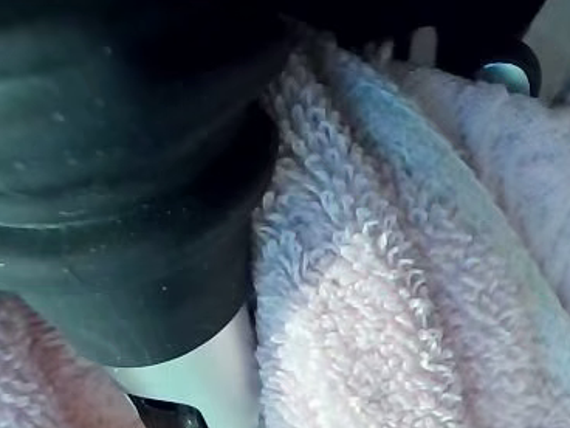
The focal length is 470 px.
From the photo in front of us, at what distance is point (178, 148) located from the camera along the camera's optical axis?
6.7 centimetres

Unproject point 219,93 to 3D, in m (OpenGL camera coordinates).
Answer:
(-0.009, 0.017, -0.067)

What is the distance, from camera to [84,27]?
5.1 centimetres

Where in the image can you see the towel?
[451,315]

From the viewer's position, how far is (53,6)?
4.9 cm

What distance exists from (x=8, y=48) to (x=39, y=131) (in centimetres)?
1.1

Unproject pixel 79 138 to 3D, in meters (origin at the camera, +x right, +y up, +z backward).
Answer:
(-0.025, 0.009, -0.060)

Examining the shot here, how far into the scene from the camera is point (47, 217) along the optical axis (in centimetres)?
7.0

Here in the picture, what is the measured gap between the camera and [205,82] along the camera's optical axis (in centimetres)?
6.5

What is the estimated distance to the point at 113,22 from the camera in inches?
2.09

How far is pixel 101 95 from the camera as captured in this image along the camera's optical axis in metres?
0.057

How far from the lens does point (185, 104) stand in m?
0.064
